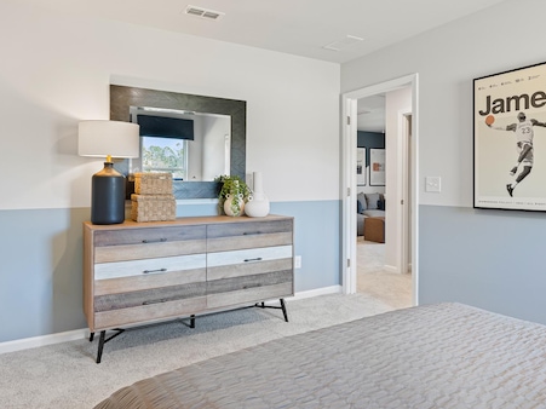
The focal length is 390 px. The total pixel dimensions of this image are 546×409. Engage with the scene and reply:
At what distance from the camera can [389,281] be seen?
4.78m

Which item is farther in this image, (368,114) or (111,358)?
(368,114)

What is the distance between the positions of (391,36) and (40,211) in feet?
10.4

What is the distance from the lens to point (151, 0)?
256 cm

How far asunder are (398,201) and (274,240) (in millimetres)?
2606

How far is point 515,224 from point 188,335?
2.46 meters

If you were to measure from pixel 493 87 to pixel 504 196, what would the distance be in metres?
0.77

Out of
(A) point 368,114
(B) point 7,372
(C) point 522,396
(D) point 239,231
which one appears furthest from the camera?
(A) point 368,114

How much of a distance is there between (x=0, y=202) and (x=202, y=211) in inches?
59.3

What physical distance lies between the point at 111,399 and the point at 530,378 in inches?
45.4

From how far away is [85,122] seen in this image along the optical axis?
2557mm

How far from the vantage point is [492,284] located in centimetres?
295

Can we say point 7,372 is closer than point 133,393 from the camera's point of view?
No

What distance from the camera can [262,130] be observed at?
3.69 metres

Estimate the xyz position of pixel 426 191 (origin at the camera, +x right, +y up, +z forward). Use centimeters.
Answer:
(128, 11, 337)

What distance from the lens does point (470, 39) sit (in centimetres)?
300

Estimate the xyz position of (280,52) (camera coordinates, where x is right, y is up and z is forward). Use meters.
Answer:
(0.06, 1.48, 3.74)

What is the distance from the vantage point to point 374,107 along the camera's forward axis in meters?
6.57

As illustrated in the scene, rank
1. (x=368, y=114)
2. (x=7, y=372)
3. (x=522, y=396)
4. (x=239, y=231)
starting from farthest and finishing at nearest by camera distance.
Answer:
(x=368, y=114), (x=239, y=231), (x=7, y=372), (x=522, y=396)

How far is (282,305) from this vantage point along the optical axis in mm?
3345

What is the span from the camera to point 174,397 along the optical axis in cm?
98

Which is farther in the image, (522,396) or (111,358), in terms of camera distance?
(111,358)

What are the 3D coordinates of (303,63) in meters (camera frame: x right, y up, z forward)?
(0.30, 1.43, 3.91)
